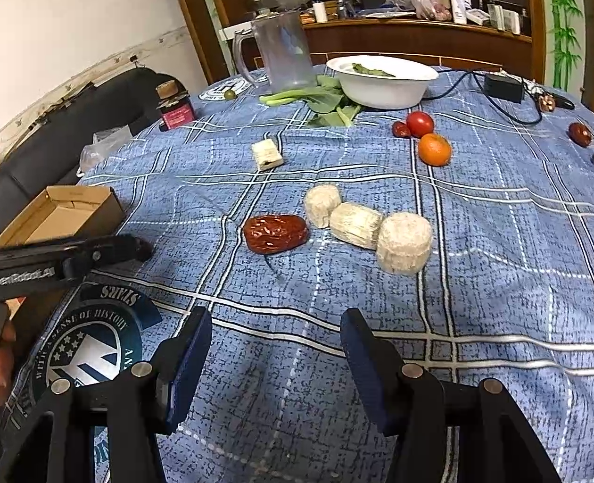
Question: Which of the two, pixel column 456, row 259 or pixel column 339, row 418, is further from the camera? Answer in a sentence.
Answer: In this photo, of pixel column 456, row 259 and pixel column 339, row 418, the more distant one is pixel column 456, row 259.

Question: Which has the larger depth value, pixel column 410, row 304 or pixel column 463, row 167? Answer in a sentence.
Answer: Between pixel column 410, row 304 and pixel column 463, row 167, the object deeper in the scene is pixel column 463, row 167.

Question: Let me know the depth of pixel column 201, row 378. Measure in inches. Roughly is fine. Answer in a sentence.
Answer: Looking through the camera, pixel column 201, row 378 is about 6 in away.

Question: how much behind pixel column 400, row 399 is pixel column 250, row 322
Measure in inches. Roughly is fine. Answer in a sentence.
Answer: The front-to-back separation from pixel column 400, row 399 back to pixel column 250, row 322 is 4 in.

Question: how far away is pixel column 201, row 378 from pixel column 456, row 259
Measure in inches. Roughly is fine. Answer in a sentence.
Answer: Measured in 3D, the distance from pixel column 456, row 259 to pixel column 201, row 378 is 7 in.

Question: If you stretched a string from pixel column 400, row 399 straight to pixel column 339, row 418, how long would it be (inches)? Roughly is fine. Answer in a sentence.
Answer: The vector from pixel column 400, row 399 to pixel column 339, row 418 has a length of 3 in.

